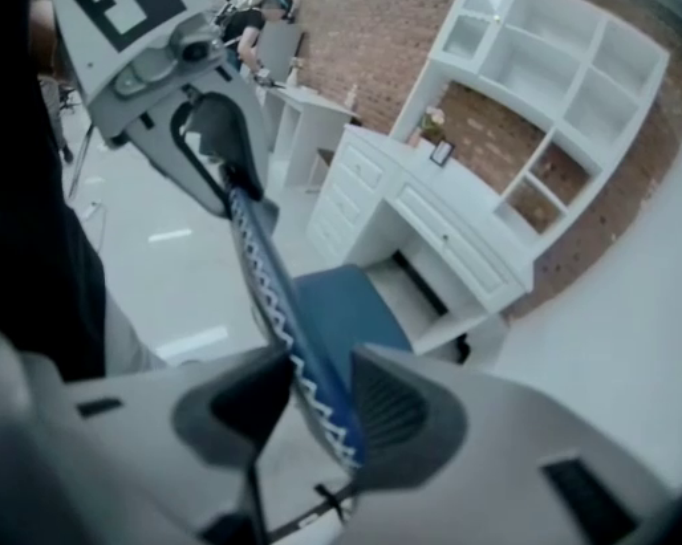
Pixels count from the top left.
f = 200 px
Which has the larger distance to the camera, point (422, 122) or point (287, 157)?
point (287, 157)
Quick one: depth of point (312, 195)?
approximately 1664 millimeters
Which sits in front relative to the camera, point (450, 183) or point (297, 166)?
point (450, 183)
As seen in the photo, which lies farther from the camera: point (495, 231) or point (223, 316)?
point (223, 316)
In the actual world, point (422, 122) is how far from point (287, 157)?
approximately 1186 millimeters
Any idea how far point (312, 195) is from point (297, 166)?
approximately 287 millimeters
